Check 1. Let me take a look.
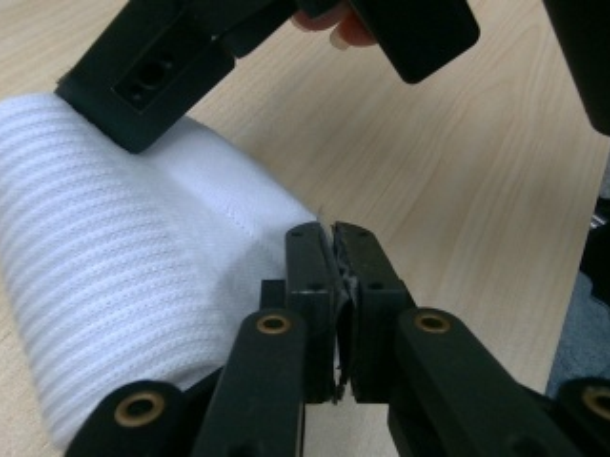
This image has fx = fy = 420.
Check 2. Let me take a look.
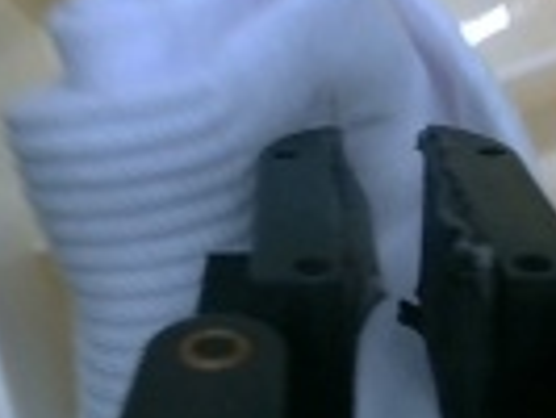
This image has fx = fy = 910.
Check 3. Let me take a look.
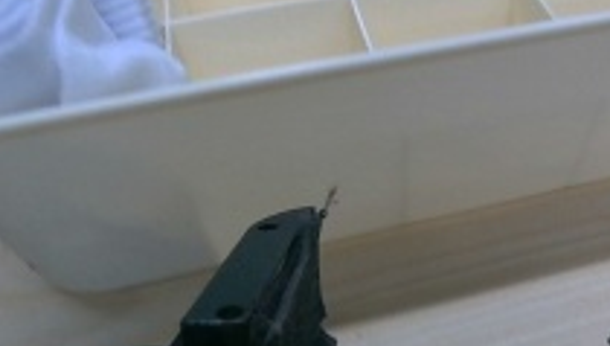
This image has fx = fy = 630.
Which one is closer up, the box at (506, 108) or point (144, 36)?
box at (506, 108)

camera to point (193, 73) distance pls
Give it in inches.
8.6

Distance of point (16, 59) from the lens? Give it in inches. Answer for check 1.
5.4

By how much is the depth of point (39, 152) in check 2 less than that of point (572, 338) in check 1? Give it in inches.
4.8

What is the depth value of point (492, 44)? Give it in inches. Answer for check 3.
5.6

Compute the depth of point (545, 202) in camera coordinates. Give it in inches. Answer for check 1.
7.4

